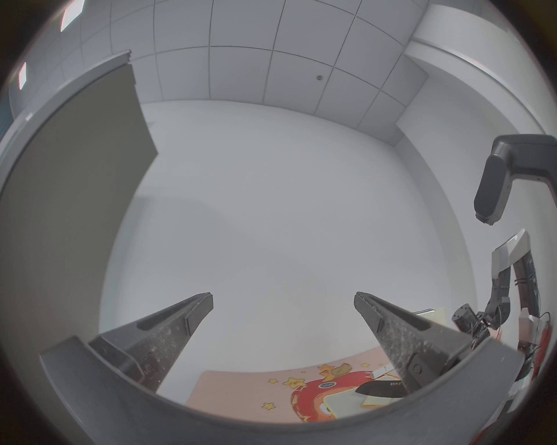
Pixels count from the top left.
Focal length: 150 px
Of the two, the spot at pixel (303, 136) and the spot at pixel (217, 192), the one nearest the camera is the spot at pixel (217, 192).
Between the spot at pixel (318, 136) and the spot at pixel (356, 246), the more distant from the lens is the spot at pixel (318, 136).
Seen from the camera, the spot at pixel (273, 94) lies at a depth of 1240 millimetres.
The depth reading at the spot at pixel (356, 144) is 1359 millimetres.
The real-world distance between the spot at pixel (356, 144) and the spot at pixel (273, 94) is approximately 989 millimetres.
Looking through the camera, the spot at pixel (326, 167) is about 1060 millimetres away.
